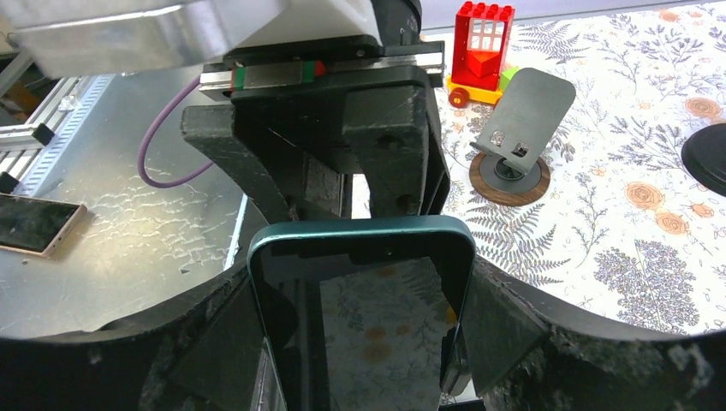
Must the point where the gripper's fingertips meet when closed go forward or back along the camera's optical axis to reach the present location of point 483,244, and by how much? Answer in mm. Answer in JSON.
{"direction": "forward", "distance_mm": 257}

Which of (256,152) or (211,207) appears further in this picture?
(211,207)

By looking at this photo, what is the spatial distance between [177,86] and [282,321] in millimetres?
677

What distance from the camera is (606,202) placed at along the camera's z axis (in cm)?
41.6

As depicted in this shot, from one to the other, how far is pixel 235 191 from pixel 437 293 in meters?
0.424

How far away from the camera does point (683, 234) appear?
383 millimetres

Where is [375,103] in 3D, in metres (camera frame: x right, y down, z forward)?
(0.002, -0.029, 0.100)

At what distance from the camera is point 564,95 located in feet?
1.185

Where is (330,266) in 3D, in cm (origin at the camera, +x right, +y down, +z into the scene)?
(-1.1, 1.8, 11.4)

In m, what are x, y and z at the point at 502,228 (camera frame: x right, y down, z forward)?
(0.152, 0.021, 0.414)

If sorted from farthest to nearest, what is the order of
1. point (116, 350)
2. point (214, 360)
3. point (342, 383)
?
point (342, 383), point (214, 360), point (116, 350)

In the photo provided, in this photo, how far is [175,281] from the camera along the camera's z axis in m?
0.427

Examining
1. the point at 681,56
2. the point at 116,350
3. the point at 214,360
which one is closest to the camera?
the point at 116,350

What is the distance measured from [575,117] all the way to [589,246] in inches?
7.90

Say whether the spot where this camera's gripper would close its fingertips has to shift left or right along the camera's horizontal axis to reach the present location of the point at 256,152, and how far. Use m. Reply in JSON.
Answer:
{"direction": "left", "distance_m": 0.036}

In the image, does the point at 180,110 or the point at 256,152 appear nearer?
the point at 256,152

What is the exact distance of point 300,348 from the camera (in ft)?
0.436

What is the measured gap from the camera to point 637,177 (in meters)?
0.430

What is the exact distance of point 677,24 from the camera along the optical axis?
1.914ft

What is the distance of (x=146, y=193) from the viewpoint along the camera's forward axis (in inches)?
20.30

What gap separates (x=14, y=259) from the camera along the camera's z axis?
47.9 cm

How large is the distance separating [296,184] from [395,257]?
0.057 m

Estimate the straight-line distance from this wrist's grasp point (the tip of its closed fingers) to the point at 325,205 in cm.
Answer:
3.6

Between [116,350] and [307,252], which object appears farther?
[307,252]

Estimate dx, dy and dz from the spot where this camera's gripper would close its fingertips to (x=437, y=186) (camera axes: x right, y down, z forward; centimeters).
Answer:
(3.2, -2.9, 1.5)

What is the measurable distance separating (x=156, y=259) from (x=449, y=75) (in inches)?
19.01

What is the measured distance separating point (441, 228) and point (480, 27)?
475 millimetres
